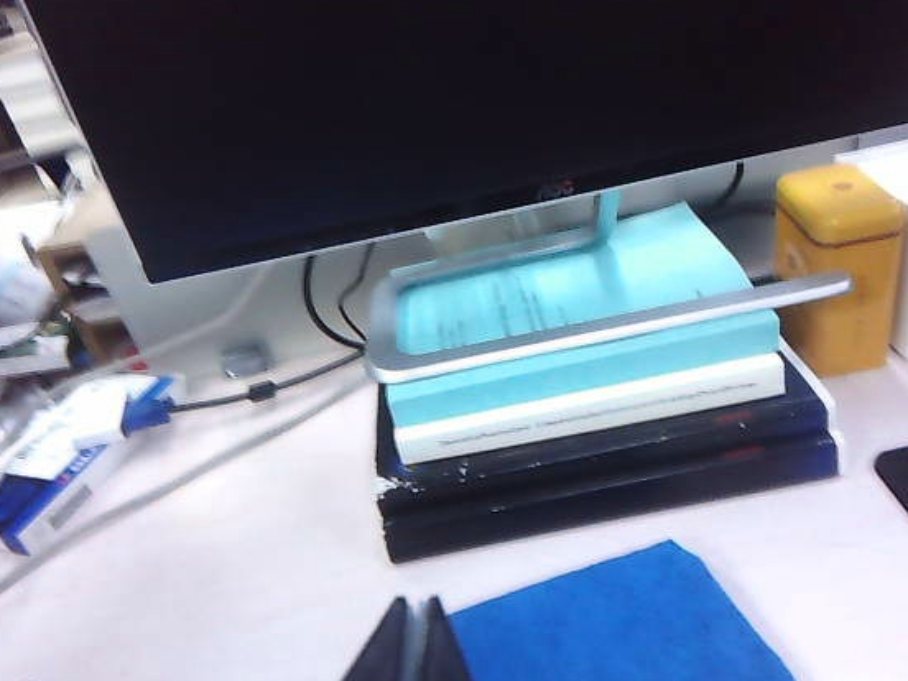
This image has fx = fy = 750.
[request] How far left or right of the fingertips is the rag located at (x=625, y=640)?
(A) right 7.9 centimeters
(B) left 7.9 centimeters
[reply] A
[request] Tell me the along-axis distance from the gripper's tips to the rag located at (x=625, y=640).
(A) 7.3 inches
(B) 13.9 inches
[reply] A
